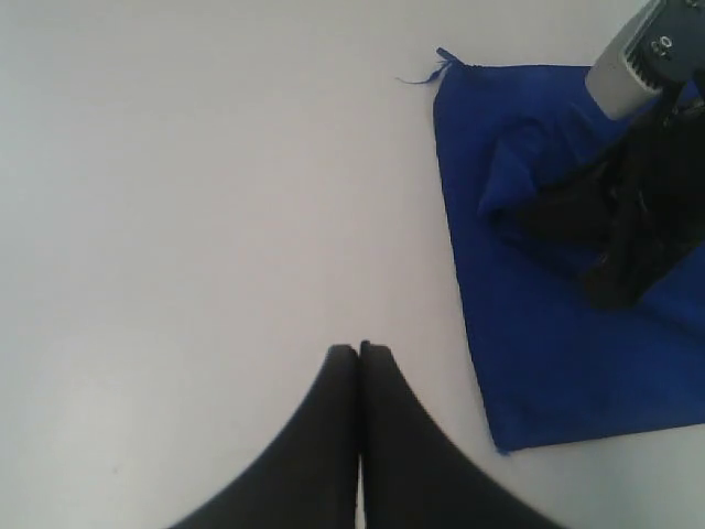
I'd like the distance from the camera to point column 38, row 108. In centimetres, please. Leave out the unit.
42.0

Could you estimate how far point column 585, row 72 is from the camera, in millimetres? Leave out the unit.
473

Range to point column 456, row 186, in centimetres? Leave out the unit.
41.8

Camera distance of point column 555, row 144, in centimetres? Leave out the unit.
43.8

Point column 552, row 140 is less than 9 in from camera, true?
No.

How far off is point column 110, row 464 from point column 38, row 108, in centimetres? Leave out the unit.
27.1

